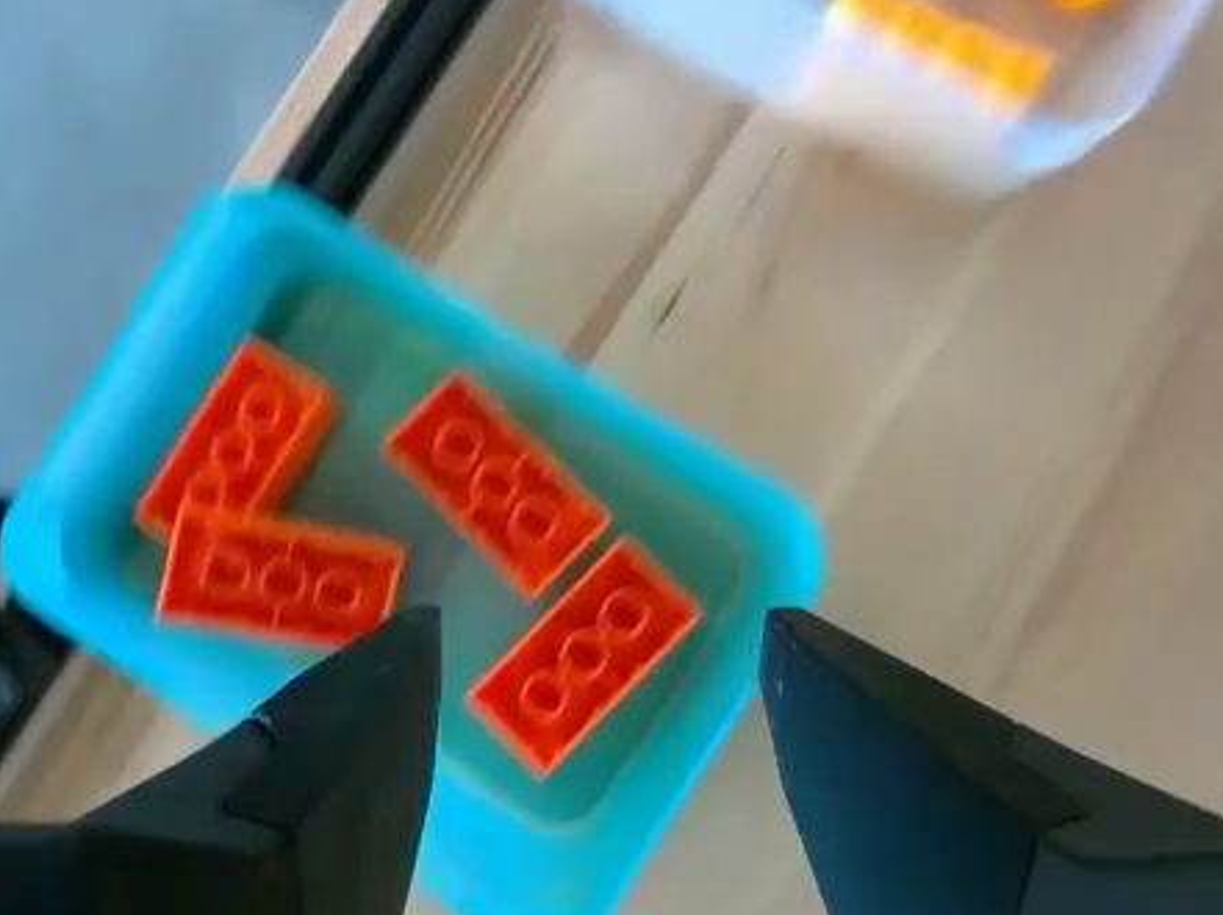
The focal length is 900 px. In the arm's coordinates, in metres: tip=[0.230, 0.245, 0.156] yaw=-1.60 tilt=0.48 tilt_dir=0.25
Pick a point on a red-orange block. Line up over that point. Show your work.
Red-orange block: pixel (619, 622)
Spot straight below the gripper: (649, 620)
Gap right in the picture ~ -0.009 m
Gap up in the picture ~ 0.000 m
Picture right, in the arm's axes = (cos(yaw), sin(yaw)) = (cos(-1.60), sin(-1.60)) = (-0.029, -1.000)
Picture up, in the arm's axes = (-sin(yaw), cos(yaw)) = (1.000, -0.029)
Move = gap right * picture right + gap up * picture up = -0.009 * (-0.029, -1.000) + 0.000 * (1.000, -0.029) = (0.000, 0.009) m
Goal = tip + move = (0.230, 0.245) + (0.000, 0.009) = (0.230, 0.254) m
Length of the move = sqrt(0.000**2 + 0.009**2) = 0.009 m
Lined up to begin with (within 0.02 m)? 0.009 < 0.02, so yes
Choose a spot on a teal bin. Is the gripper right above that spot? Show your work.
Teal bin: pixel (533, 852)
Spot straight below the gripper: (649, 620)
Gap right in the picture ~ -0.037 m
Gap up in the picture ~ -0.071 m
Picture right, in the arm's axes = (cos(yaw), sin(yaw)) = (cos(-1.60), sin(-1.60)) = (-0.029, -1.000)
Picture up, in the arm's axes = (-sin(yaw), cos(yaw)) = (1.000, -0.029)
Move = gap right * picture right + gap up * picture up = -0.037 * (-0.029, -1.000) + (-0.071) * (1.000, -0.029) = (-0.070, 0.039) m
Goal = tip + move = (0.230, 0.245) + (-0.070, 0.039) = (0.160, 0.284) m
Length of the move = sqrt((-0.070)**2 + 0.039**2) = 0.080 m
Lined up (within 0.02 m)? 0.080 >= 0.02, so no
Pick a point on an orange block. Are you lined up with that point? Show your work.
Orange block: pixel (262, 422)
Spot straight below the gripper: (649, 620)
Gap right in the picture ~ -0.117 m
Gap up in the picture ~ 0.061 m
Picture right, in the arm's axes = (cos(yaw), sin(yaw)) = (cos(-1.60), sin(-1.60)) = (-0.029, -1.000)
Picture up, in the arm's axes = (-sin(yaw), cos(yaw)) = (1.000, -0.029)
Move = gap right * picture right + gap up * picture up = -0.117 * (-0.029, -1.000) + 0.061 * (1.000, -0.029) = (0.064, 0.115) m
Goal = tip + move = (0.230, 0.245) + (0.064, 0.115) = (0.294, 0.360) m
Length of the move = sqrt(0.064**2 + 0.115**2) = 0.132 m
Lined up (within 0.02 m)? 0.132 >= 0.02, so no
